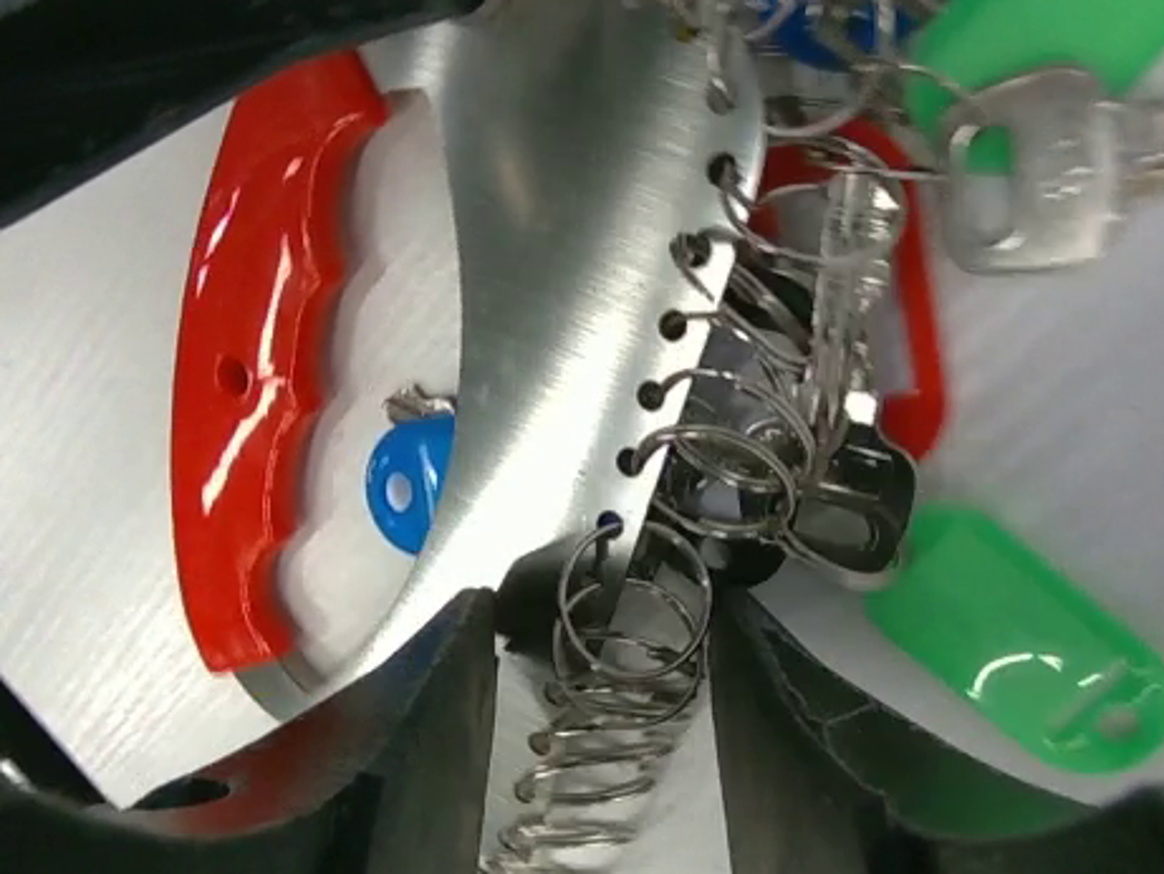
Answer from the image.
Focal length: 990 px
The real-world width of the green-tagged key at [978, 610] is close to 2.1 centimetres.
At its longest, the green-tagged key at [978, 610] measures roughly 4.3 centimetres.
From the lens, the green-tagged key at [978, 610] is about 13.5 centimetres away.
